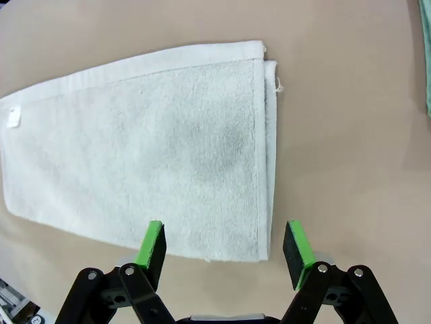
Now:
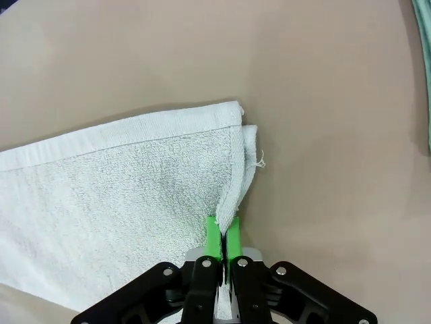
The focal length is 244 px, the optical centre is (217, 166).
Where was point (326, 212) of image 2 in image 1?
[331, 147]
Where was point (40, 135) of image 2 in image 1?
[84, 65]
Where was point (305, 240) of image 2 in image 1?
[311, 172]
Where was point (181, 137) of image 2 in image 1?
[213, 65]
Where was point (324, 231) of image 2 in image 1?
[328, 166]
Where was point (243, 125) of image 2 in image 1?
[265, 59]
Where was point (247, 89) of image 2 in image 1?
[270, 34]
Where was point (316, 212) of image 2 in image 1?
[322, 146]
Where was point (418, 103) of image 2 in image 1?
[416, 65]
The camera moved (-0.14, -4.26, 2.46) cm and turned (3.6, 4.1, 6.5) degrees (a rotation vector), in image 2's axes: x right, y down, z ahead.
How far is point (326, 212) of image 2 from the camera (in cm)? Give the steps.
In image 1: (331, 147)
Lens distortion: too large to triangulate
Depth by eye ~ 14.6 cm
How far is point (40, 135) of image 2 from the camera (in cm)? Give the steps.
In image 1: (84, 65)
Lens distortion: too large to triangulate
Depth by eye ~ 16.5 cm
